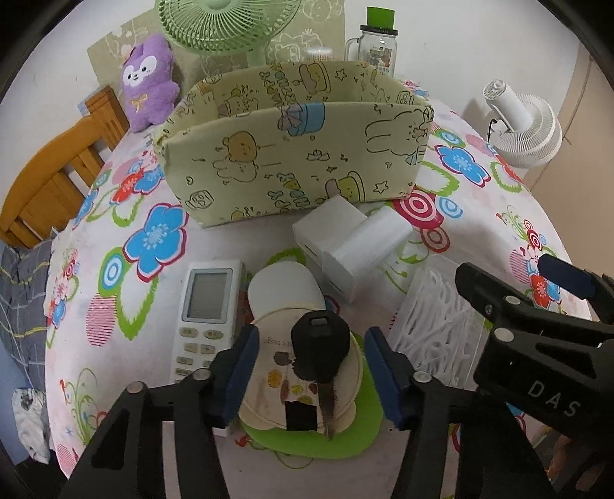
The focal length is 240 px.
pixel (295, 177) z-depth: 16 centimetres
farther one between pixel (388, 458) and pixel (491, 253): pixel (491, 253)
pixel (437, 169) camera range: 23 centimetres
